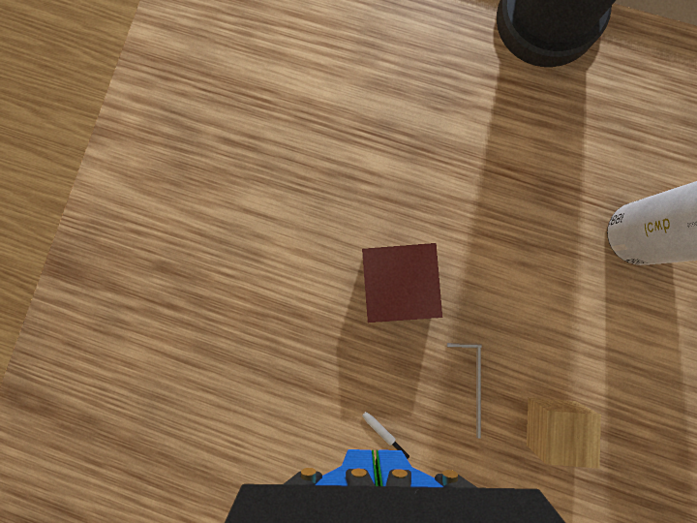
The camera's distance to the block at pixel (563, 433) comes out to 12.5 inches.
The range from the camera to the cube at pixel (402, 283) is 12.4 inches.
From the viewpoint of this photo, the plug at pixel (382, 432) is 14.0 inches away.
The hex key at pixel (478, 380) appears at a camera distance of 14.1 inches.
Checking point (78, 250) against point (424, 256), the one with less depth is point (424, 256).
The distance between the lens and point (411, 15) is 15.1 inches.
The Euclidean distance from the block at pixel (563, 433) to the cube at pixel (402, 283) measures 6.5 inches.
